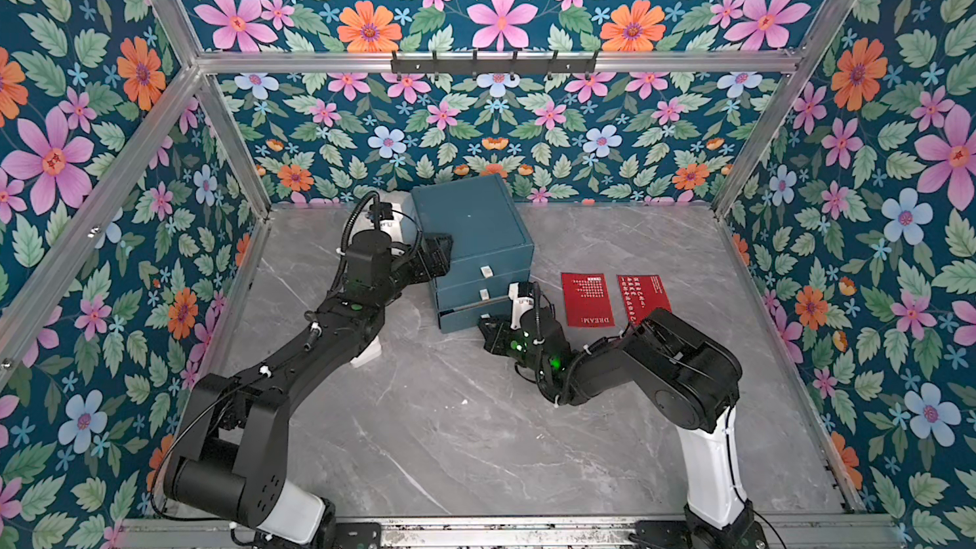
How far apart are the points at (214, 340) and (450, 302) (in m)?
0.546
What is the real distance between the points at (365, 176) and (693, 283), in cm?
81.2
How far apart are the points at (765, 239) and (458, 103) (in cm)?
76.2
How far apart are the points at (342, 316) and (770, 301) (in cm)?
96.0
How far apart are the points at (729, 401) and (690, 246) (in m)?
0.646
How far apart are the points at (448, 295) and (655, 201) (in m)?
0.680
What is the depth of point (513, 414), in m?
0.894
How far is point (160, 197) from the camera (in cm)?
88.3
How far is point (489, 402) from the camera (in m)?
0.906
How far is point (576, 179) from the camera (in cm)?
120.7
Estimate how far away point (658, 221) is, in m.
1.196
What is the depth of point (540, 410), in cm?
89.5
